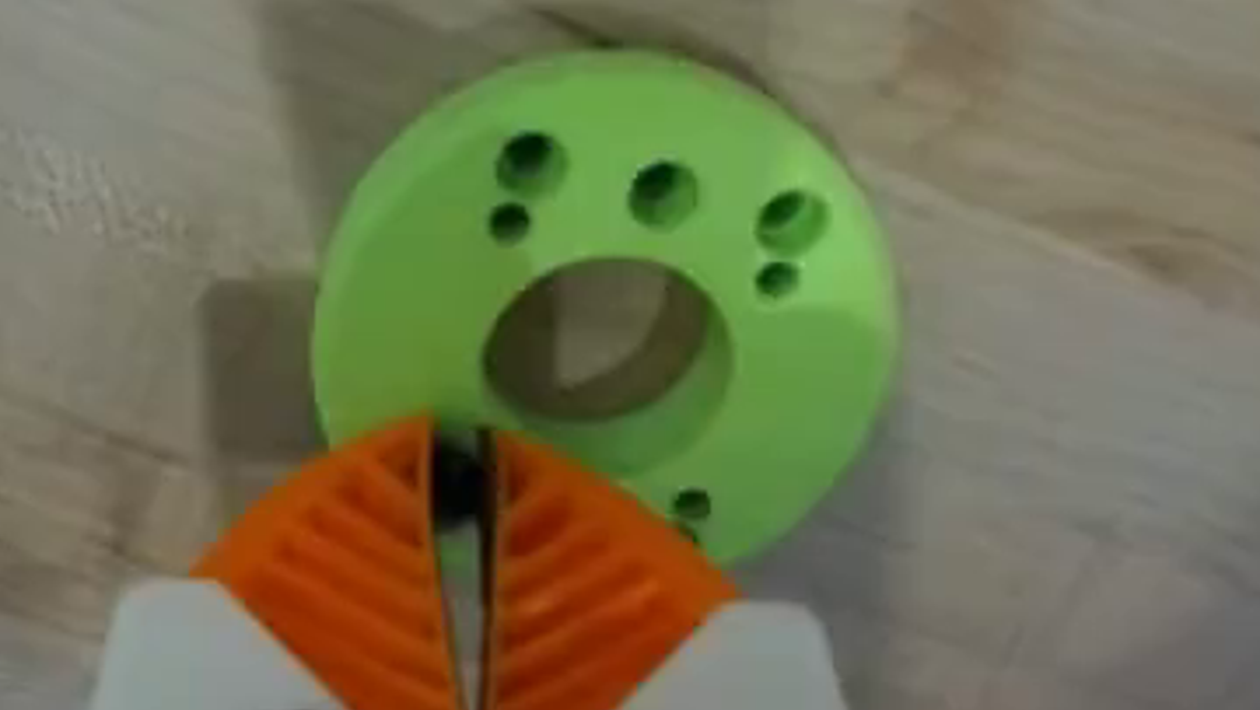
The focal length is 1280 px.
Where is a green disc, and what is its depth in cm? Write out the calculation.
Pixel: (607, 159)
Opposite edges: (350, 202), (892, 368)
Apparent size = √((892 − 350)² + (368 − 202)²) = 567 px
Real size ≈ 8.5 cm
Depth = focal length × real size ÷ apparent size = 1280 × 8.5 ÷ 567 = 19.2 cm
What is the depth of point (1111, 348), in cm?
21.8
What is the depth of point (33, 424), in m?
0.215
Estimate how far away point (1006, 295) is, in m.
0.212
